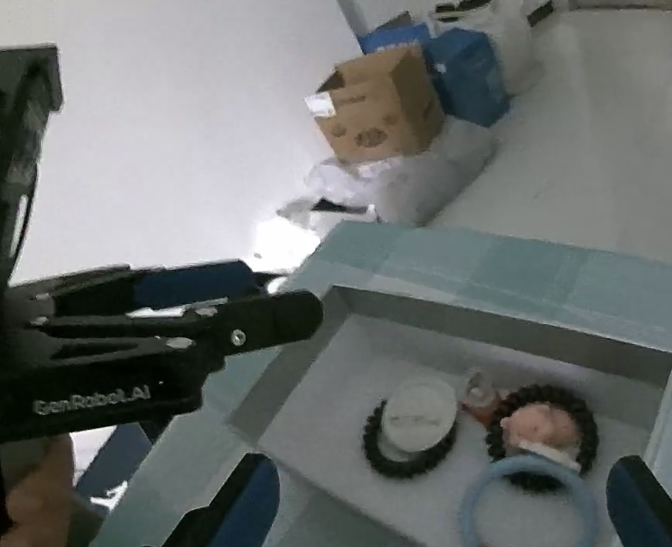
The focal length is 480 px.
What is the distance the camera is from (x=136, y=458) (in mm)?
878

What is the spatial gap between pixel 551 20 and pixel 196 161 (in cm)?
184.2

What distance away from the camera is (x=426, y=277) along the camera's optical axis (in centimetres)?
32.0

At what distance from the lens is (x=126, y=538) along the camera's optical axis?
0.915 feet

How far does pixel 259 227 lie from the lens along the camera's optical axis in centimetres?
119.7

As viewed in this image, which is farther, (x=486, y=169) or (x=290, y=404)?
(x=486, y=169)

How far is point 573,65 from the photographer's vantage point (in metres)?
1.427

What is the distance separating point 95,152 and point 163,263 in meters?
0.307

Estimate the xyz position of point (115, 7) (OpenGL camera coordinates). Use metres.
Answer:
(-0.518, 0.585, -0.851)

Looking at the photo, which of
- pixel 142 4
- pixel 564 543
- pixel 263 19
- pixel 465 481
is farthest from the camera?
pixel 263 19

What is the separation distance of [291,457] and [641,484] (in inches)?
7.93

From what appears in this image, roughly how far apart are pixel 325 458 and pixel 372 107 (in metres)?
0.955

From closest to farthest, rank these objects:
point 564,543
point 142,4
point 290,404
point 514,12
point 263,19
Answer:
point 564,543, point 290,404, point 142,4, point 263,19, point 514,12

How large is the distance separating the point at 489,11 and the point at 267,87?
684 mm

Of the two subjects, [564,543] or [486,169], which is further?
[486,169]

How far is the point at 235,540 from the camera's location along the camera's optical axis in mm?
84

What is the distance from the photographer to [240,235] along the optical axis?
1175 mm

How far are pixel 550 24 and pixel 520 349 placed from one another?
2254 millimetres

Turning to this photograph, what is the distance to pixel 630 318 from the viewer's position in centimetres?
21.8

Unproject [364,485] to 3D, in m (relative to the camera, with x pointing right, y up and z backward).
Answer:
(0.011, -0.106, -0.223)

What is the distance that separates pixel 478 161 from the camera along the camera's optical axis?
3.759 ft

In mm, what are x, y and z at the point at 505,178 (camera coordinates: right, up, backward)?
(405, 239, -1096)

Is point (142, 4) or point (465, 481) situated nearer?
point (465, 481)
